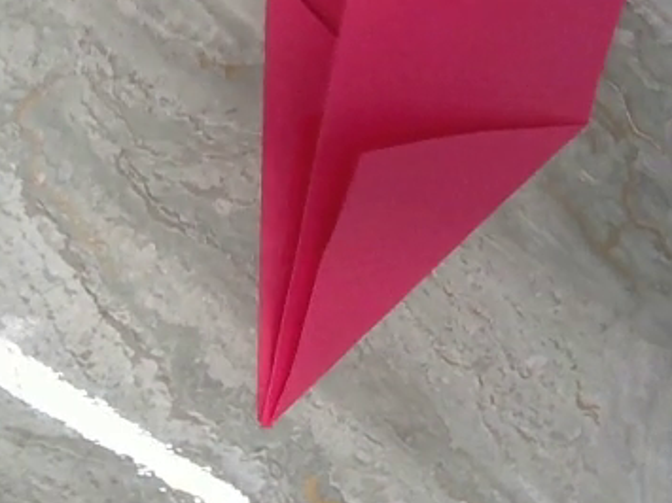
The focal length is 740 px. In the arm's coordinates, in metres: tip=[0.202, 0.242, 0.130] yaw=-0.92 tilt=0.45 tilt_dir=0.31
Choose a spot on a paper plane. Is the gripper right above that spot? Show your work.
Paper plane: at (443, 8)
Spot straight below the gripper: (259, 268)
Gap right in the picture ≈ 0.047 m
Gap up in the picture ≈ 0.068 m
Picture right, in the arm's axes = (cos(yaw), sin(yaw)) = (cos(-0.92), sin(-0.92)) = (0.606, -0.796)
Picture up, in the arm's axes = (-sin(yaw), cos(yaw)) = (0.796, 0.606)
Move = gap right * picture right + gap up * picture up = 0.047 * (0.606, -0.796) + 0.068 * (0.796, 0.606) = (0.083, 0.004) m
Target = tip + move = (0.202, 0.242) + (0.083, 0.004) = (0.285, 0.246) m
Length of the move = sqrt(0.083^2 + 0.004^2) = 0.083 m
Lined up (within 0.02 m)? 0.083 >= 0.02, so no
